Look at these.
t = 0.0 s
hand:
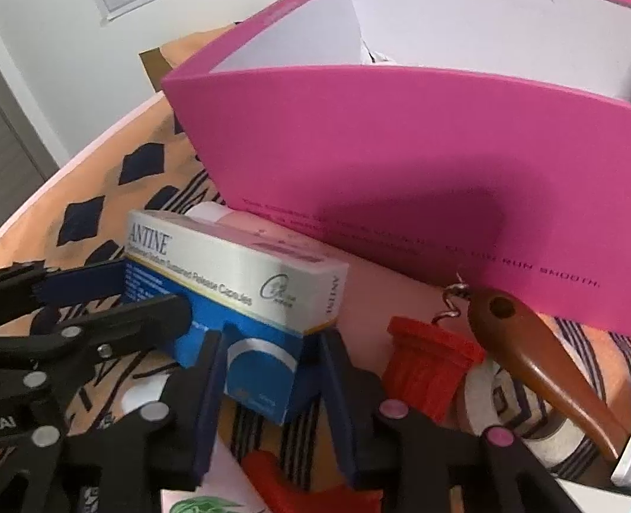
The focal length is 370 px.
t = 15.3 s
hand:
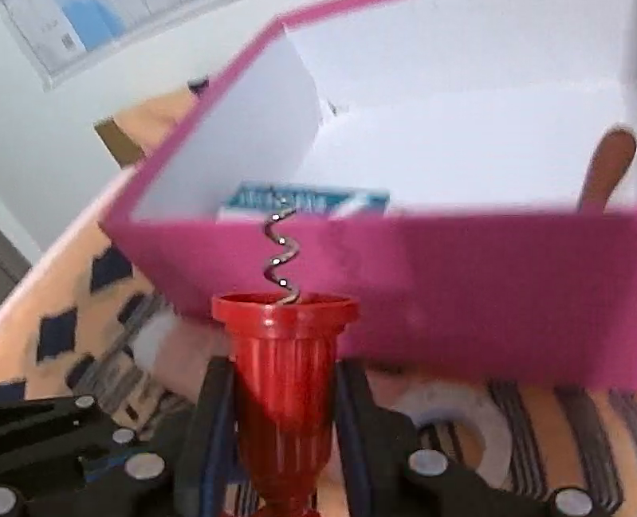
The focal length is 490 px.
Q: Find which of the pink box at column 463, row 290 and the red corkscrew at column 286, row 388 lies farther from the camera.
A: the pink box
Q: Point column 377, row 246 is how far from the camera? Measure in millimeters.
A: around 158 mm
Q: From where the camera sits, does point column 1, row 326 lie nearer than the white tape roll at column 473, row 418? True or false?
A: false
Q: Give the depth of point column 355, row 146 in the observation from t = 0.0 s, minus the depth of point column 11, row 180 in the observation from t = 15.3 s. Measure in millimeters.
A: -938 mm
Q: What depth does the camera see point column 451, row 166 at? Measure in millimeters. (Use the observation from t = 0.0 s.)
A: around 108 mm
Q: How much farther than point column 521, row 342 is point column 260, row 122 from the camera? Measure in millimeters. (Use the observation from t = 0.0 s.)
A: around 24 mm
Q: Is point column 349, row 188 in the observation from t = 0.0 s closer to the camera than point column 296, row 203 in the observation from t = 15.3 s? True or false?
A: true
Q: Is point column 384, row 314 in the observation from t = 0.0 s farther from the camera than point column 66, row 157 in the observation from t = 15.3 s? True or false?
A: false
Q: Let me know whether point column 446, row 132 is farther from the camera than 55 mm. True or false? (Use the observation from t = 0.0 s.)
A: true
